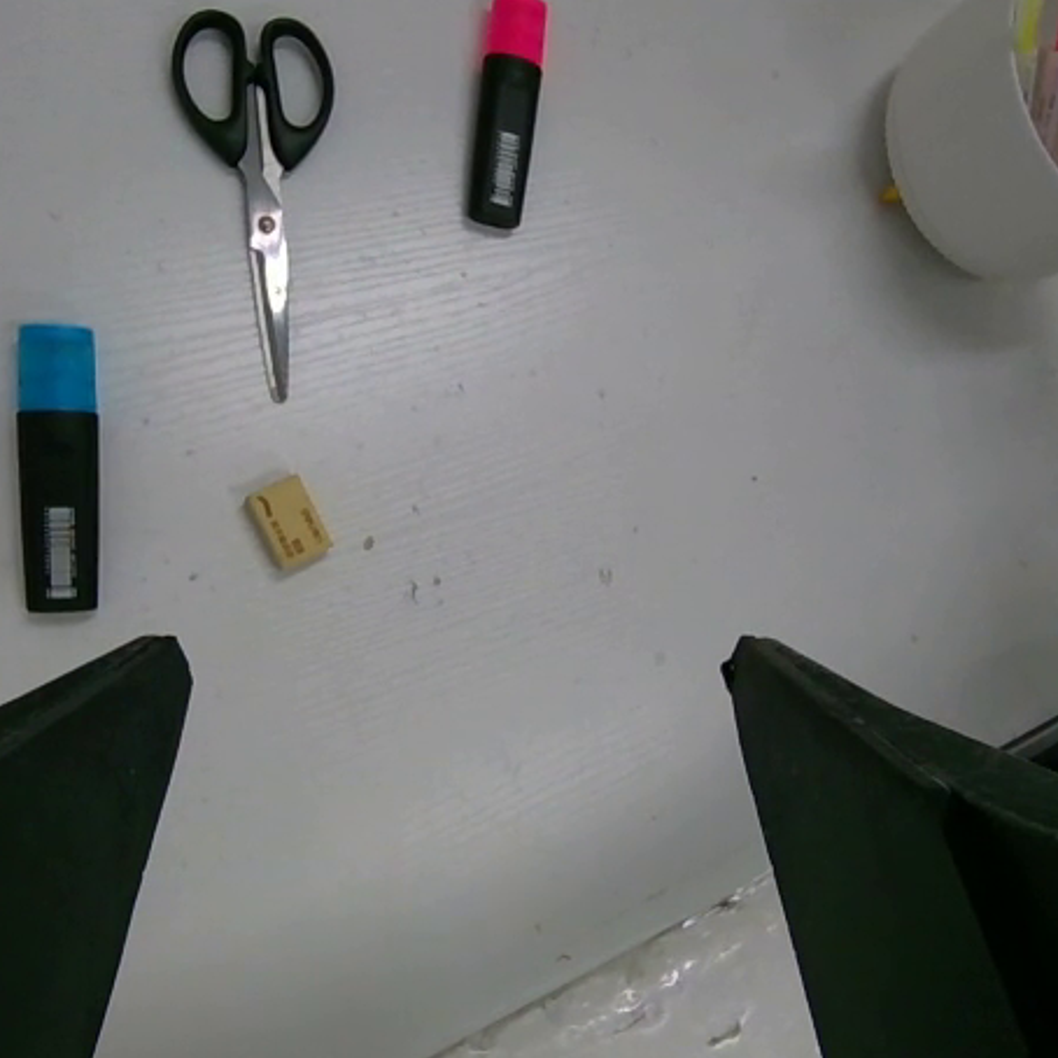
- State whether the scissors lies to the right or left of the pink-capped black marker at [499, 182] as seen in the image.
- Left
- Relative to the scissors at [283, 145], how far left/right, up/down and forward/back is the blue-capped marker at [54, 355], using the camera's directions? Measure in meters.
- 0.073 m left / 0.095 m down / 0.042 m back
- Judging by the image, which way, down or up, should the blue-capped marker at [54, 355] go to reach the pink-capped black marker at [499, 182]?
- Up
